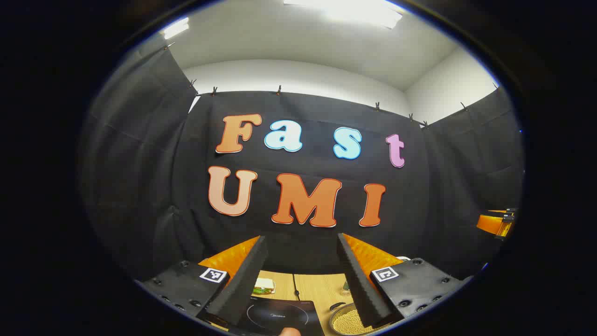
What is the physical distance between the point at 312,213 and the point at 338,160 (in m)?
0.35

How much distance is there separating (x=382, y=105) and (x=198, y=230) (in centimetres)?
233.5

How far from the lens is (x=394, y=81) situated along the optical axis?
160.0 centimetres

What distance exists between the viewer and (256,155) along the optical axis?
2.495 ft

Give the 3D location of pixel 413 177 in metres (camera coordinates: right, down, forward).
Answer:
(0.754, 0.054, 0.750)

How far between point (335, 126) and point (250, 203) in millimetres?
678

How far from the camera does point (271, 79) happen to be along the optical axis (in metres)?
1.41

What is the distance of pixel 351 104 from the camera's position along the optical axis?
890mm

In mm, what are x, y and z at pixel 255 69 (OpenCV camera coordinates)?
(-535, -1440, 1420)

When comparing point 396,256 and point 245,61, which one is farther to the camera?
point 245,61

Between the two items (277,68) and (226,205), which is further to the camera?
(277,68)

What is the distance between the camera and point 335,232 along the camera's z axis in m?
0.73

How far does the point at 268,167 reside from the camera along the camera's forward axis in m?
0.75

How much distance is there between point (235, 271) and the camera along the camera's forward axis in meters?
0.08

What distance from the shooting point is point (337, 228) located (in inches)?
28.73

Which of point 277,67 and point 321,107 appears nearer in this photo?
point 321,107

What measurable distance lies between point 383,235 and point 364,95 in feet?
5.83

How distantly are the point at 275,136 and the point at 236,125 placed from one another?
0.25 metres

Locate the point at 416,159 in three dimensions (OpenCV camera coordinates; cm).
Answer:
(79.9, -7.9, 76.3)

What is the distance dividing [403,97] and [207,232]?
2.93 m

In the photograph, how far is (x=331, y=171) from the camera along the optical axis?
30.25 inches
